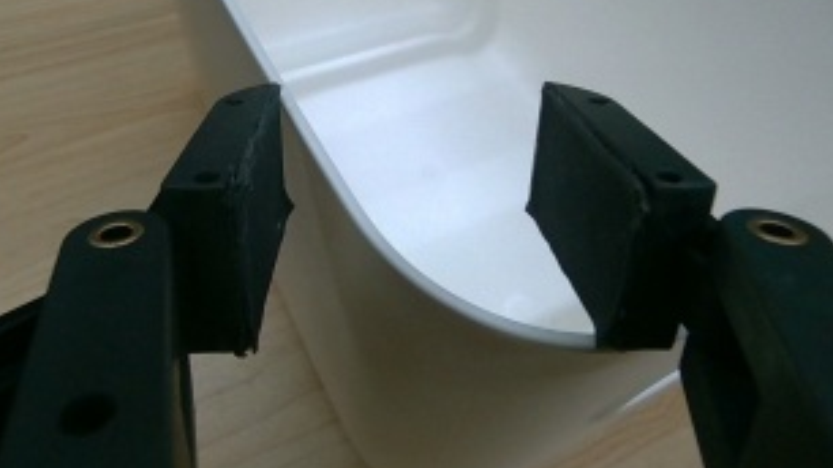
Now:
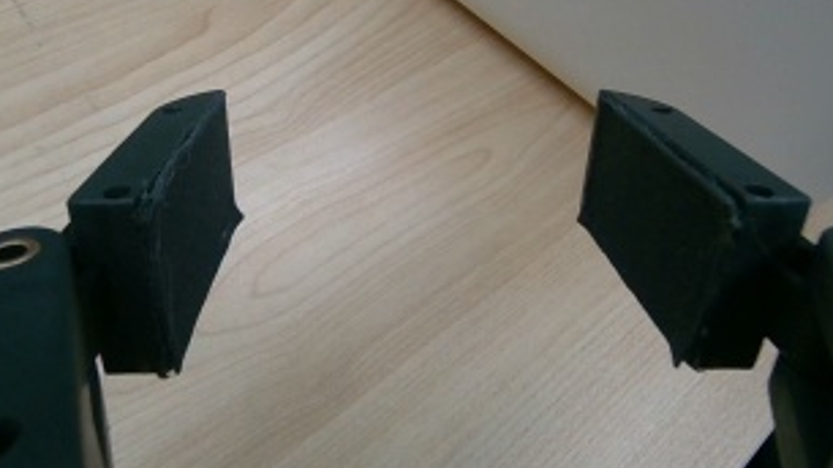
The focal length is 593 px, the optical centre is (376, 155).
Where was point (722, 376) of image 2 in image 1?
out of view
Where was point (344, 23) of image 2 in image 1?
hidden
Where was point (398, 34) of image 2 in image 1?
hidden
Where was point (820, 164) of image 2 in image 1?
out of view
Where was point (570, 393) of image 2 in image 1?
out of view
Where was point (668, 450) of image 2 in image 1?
out of view
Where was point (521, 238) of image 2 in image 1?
out of view
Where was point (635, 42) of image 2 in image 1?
out of view
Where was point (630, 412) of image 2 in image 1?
out of view
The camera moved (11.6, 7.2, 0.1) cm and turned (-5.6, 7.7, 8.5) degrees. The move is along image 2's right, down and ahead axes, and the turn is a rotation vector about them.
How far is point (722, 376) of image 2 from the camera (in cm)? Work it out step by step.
Match in image 1: out of view, so can't triangulate
Depth by eye ≈ 18.7 cm
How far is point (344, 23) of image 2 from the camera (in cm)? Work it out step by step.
Match in image 1: hidden, so can't triangulate
Depth by eye ≈ 27.0 cm
